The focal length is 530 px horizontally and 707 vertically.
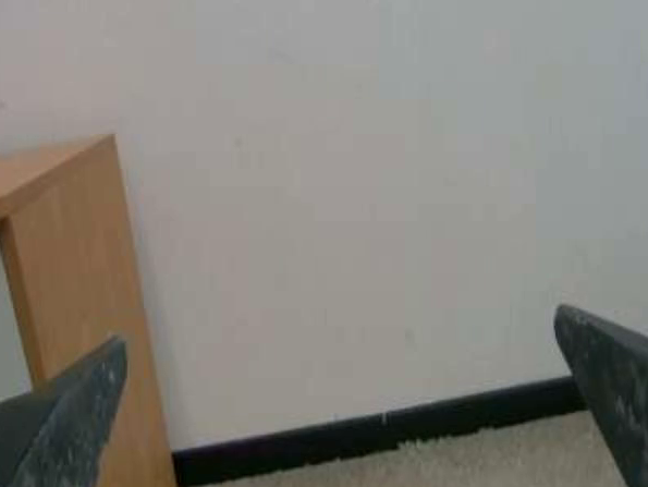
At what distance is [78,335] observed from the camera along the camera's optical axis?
1.675ft

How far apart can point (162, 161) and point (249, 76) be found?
152mm

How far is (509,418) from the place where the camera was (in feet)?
2.991

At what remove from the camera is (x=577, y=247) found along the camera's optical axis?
2.818 ft

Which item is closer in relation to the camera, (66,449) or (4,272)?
(66,449)

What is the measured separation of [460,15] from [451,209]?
20.7 cm

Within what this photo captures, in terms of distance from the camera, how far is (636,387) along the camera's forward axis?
3.96 inches

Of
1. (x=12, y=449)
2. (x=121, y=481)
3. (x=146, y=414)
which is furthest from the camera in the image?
(x=146, y=414)

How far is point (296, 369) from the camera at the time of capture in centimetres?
84.6

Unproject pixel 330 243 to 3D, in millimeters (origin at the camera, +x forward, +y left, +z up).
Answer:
(808, -10, -1)

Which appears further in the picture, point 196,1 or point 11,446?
point 196,1

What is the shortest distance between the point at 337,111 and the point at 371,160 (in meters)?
0.075

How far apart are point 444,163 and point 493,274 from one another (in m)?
0.160

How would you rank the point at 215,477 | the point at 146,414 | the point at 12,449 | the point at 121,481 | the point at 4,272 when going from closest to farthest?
the point at 12,449 → the point at 4,272 → the point at 121,481 → the point at 146,414 → the point at 215,477

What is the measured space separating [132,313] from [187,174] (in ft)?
0.550

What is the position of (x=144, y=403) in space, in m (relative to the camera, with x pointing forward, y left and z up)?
(0.700, 0.241, -0.161)

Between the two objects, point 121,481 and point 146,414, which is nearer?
point 121,481

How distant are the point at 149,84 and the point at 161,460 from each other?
1.316ft

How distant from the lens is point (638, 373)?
100mm

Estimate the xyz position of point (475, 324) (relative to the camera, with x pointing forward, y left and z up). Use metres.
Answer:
(0.866, -0.244, -0.098)

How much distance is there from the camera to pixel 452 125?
794 millimetres

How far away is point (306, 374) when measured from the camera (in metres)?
0.850

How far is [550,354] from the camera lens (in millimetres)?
892
